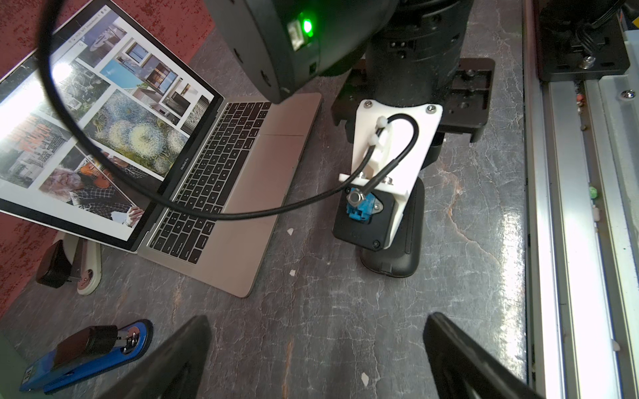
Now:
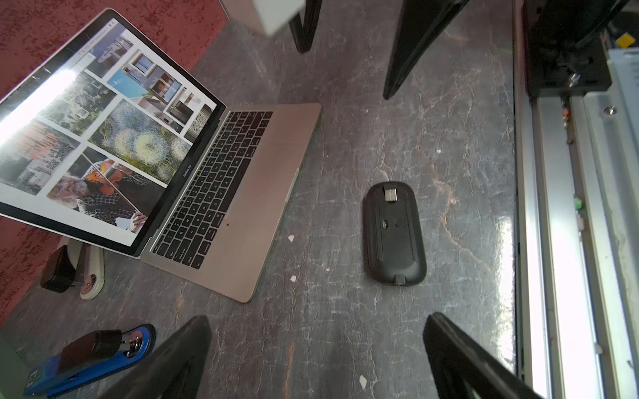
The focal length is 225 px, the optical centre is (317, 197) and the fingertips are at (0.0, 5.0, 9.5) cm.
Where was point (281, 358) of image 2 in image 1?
[280, 354]
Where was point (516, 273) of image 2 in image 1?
[526, 266]
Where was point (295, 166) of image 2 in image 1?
[294, 157]
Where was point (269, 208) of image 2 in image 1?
[268, 201]
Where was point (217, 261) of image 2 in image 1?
[215, 256]
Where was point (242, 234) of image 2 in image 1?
[240, 228]
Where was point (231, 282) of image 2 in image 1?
[229, 277]
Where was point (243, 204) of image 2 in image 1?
[242, 197]
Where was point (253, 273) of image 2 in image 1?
[251, 267]
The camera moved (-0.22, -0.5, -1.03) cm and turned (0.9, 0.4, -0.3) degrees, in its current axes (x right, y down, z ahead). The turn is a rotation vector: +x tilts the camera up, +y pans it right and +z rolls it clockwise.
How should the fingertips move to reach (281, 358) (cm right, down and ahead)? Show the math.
Match in image 1: (280, 354)
Lens distortion: small
Corrected for the turn = (280, 354) rotated by (-0.9, -0.4, 0.3) degrees = (277, 359)
Disparity in x = 277 - 281 = -4 px, too small to triangulate
Depth ≈ 23.3 cm
Right of the camera ≈ -3.7 cm
Down from the camera ≈ 15.6 cm
From the fingertips = (right, down, depth) - fingertips = (-3.7, 15.6, 23.3) - (0.0, 5.0, 9.5) = (-3.7, 10.6, 13.8) cm
Would closing now pinch that exact spot? no
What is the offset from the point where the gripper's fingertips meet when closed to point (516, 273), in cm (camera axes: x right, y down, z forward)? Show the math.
Match in image 1: (526, 266)
Lens distortion: small
Corrected for the turn = (526, 266) rotated by (-0.9, -0.4, 0.3) degrees = (524, 271)
Disparity in x = 524 - 516 = 8 px, too small to triangulate
Depth ≈ 20.7 cm
Right of the camera ≈ 18.4 cm
Down from the camera ≈ 6.5 cm
From the fingertips = (right, down, depth) - fingertips = (18.4, 6.5, 20.7) - (0.0, 5.0, 9.5) = (18.4, 1.5, 11.2) cm
Would closing now pinch that exact spot? no
